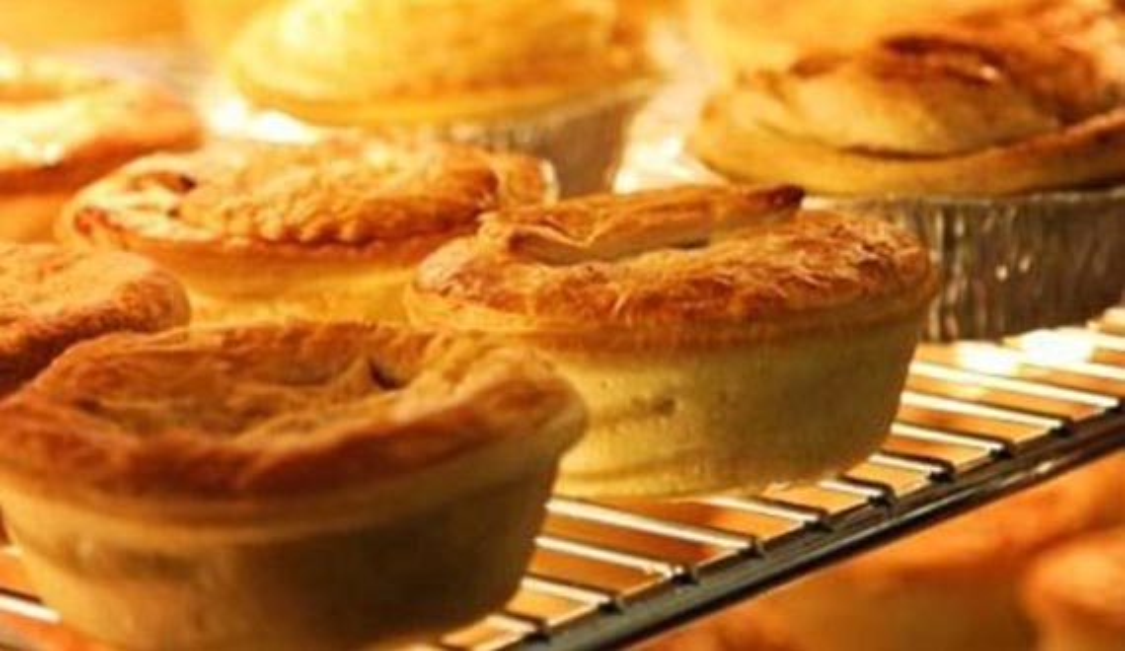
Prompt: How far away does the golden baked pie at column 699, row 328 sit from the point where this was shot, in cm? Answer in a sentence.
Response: The depth is 89.1 centimetres.

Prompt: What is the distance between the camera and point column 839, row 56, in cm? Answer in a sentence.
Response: The depth is 107.1 centimetres.

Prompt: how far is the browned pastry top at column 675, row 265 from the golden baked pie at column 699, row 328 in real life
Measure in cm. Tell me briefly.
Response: About 2.9 centimetres apart.

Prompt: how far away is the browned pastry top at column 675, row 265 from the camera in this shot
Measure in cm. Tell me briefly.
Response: Maybe 91.7 centimetres.

